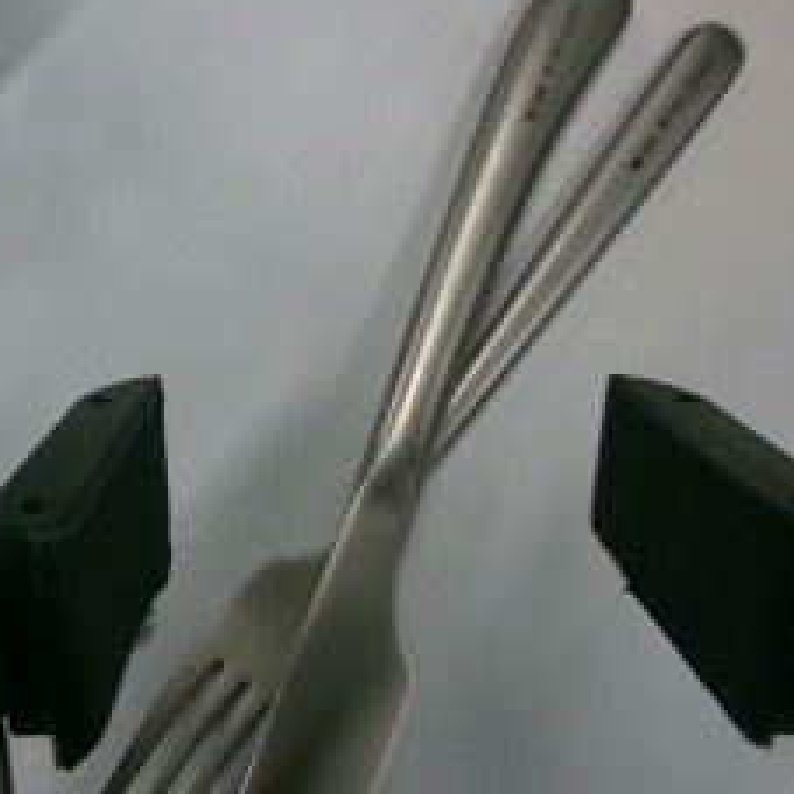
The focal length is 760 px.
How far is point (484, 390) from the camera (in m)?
0.143
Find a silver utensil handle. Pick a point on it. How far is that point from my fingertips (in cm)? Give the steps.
Where the fingertips would meet: at (386, 425), depth ~ 11.4 cm
Silver utensil handle: at (694, 75), depth ~ 15.0 cm
Forward = object depth - fingertip depth = 15.0 - 11.4 = 3.6 cm
Right of the fingertips ~ 6.5 cm
Down from the fingertips ~ -6.7 cm
Straight-line distance = sqrt(forward**2 + right**2 + down**2) = sqrt(3.6**2 + 6.5**2 + (-6.7)**2) = 10.0 cm
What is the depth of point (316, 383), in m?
0.143
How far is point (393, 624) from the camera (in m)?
0.137
